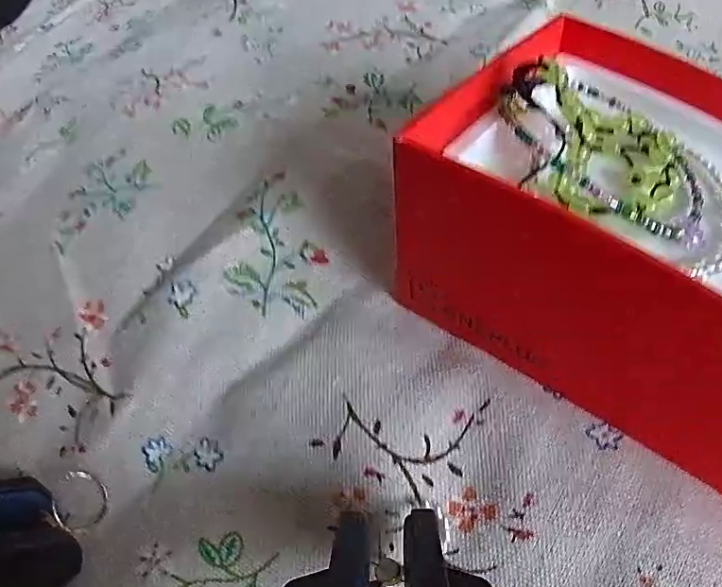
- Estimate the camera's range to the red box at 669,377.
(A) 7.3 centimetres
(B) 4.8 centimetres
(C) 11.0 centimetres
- C
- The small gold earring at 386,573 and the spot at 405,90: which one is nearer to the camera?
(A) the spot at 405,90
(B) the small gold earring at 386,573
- B
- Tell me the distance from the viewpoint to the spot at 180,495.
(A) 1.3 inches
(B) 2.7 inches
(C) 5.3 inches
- C
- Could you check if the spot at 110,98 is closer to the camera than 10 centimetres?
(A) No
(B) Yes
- A
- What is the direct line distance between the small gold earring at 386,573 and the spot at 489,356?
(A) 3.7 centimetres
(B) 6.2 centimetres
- B
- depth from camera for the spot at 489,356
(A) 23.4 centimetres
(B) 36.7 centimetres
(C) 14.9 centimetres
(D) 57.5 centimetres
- C
